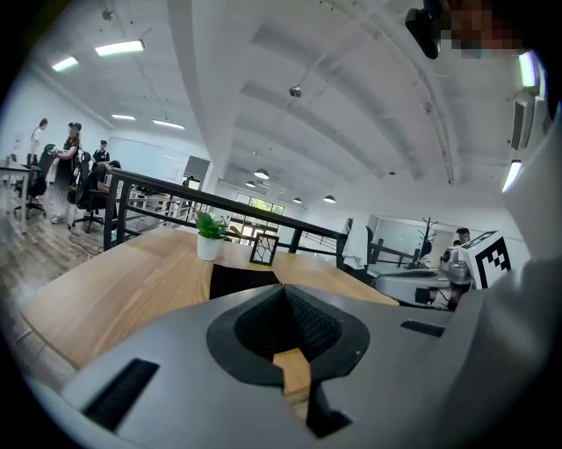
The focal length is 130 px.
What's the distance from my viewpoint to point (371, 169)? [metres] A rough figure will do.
4.10 metres.
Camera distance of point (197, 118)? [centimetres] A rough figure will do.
160 centimetres.
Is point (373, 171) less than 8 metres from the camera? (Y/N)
Y.
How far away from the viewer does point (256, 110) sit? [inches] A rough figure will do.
115 inches.
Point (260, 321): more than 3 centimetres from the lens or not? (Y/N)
Y.
